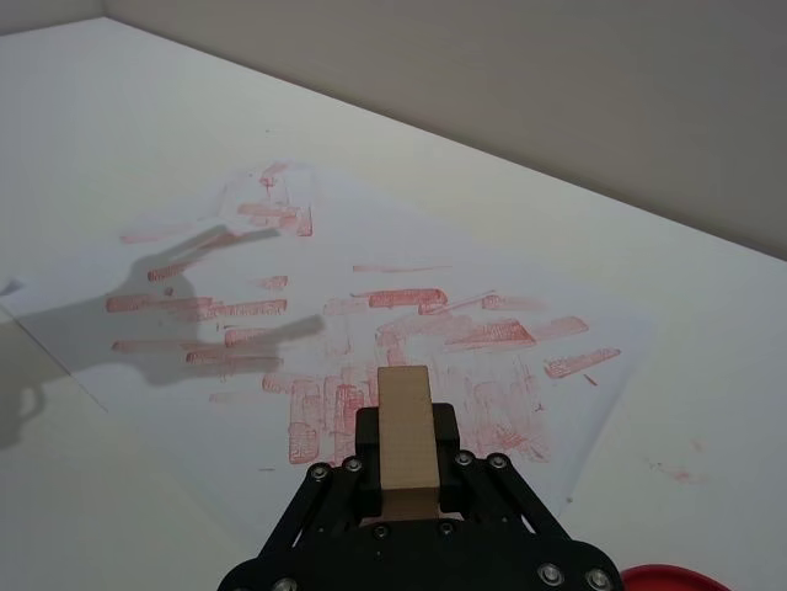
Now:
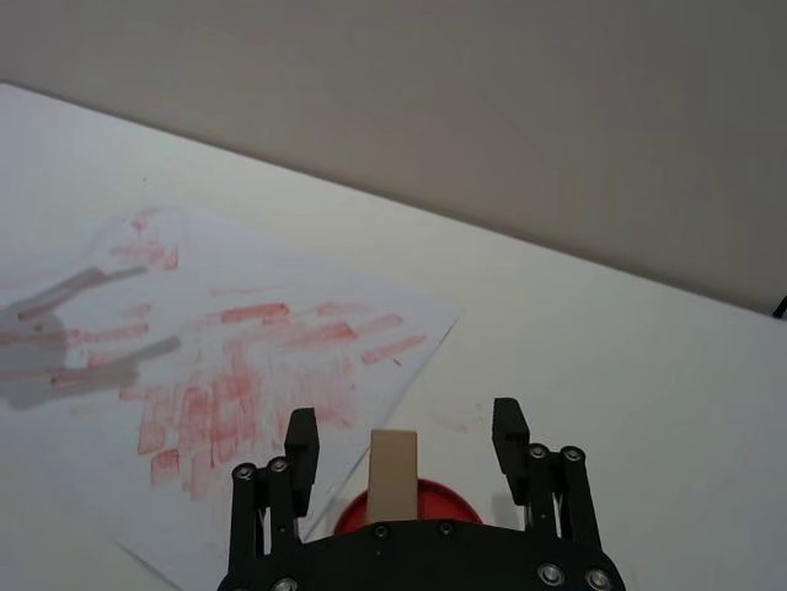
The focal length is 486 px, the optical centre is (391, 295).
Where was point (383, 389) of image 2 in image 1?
[576, 414]
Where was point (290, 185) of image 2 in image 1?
[429, 149]
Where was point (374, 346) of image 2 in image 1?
[557, 356]
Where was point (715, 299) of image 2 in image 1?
out of view
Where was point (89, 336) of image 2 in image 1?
[222, 307]
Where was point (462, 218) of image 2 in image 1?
[639, 204]
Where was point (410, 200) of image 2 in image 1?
[572, 177]
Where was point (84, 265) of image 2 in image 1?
[211, 222]
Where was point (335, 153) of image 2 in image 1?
[486, 115]
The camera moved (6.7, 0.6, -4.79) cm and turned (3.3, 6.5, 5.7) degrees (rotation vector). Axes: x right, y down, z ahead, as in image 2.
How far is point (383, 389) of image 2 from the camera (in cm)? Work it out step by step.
Same point in image 1: (576, 414)
Lens distortion: small
Without the rotation = (576, 414) rotated by (-3.3, -6.5, -5.7) degrees = (529, 423)
Parallax in x = 529 - 383 = 146 px
Pixels from centre = 529 - 391 = 138 px
Depth = (focal length * move right - pixels from centre * move ahead) / parallax = (486 * 6.7 - 138 * (-4.79)) / 146 = (3256.2 - (-661.02)) / 146 = 3917.22 / 146 = 26.8 cm
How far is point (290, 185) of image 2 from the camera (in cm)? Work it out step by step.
Same point in image 1: (429, 149)
Lens distortion: small
Without the rotation = (429, 149) rotated by (-3.3, -6.5, -5.7) degrees = (361, 179)
Parallax in x = 361 - 290 = 71 px
Pixels from centre = 361 - 391 = -30 px
Depth = (focal length * move right - pixels from centre * move ahead) / parallax = (486 * 6.7 - (-30) * (-4.79)) / 71 = (3256.2 - 143.7) / 71 = 3112.5 / 71 = 43.8 cm
